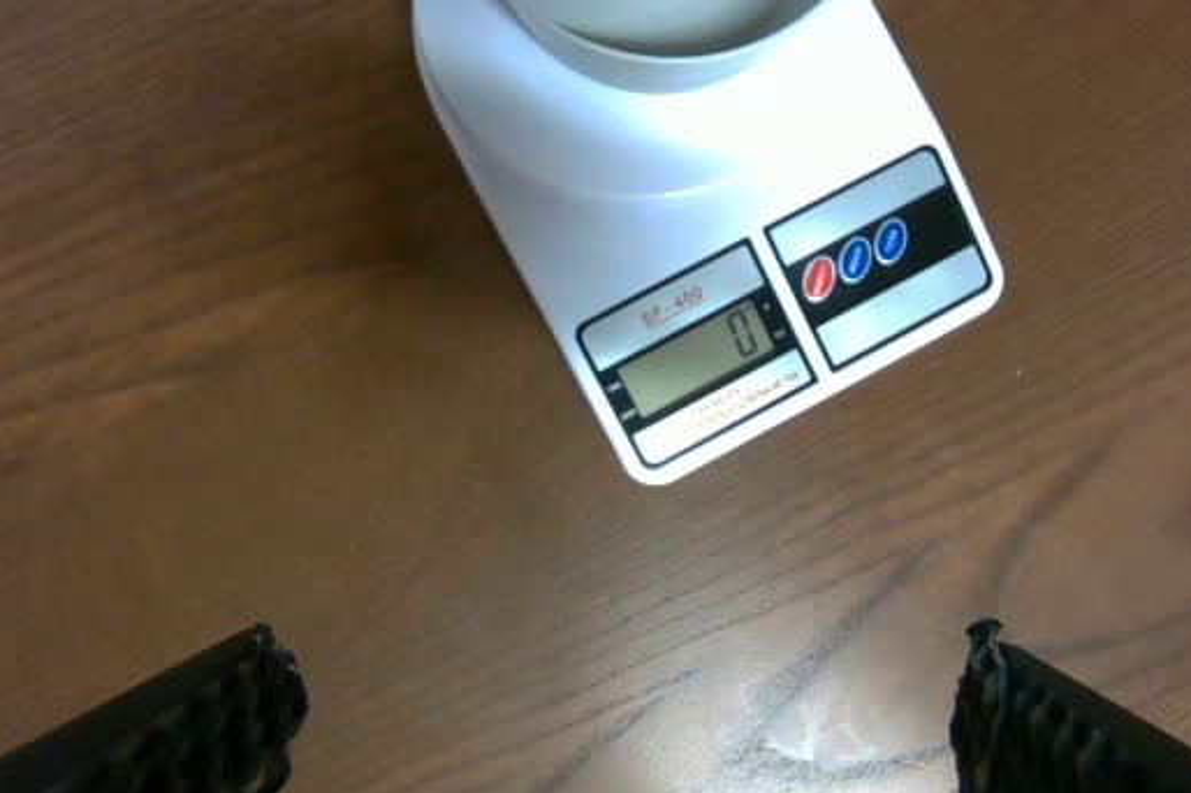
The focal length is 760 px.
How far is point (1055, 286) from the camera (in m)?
0.283
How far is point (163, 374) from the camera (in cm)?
26.6
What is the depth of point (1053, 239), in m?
0.283
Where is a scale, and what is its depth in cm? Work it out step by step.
Position in the image: (733, 212)
Edges: (512, 258), (898, 52)
Size in pixels = √((898 − 512)² + (258 − 52)²) = 438 px
True size ≈ 15.2 cm
Depth = focal length × true size ÷ size in pixels = 760 × 15.2 ÷ 438 = 26.4 cm
